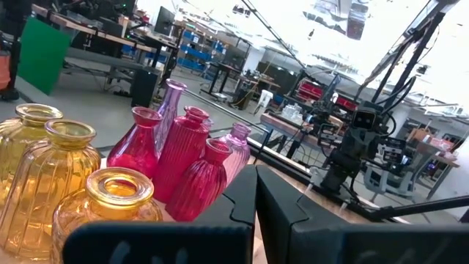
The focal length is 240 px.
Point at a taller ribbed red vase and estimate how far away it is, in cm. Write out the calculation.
Location: (187, 134)
Edges: (163, 201), (197, 108)
Span in the image = sqrt((197 - 163)**2 + (201 - 108)**2) = 99 px
Actual span ~ 13.5 cm
Distance from the camera = focal length * actual span / span in the image = 240 * 13.5 / 99 = 32.7 cm
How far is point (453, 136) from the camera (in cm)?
415.1
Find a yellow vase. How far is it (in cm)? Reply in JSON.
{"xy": [114, 199], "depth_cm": 15.1}
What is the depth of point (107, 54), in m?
3.340
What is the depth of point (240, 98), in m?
5.567
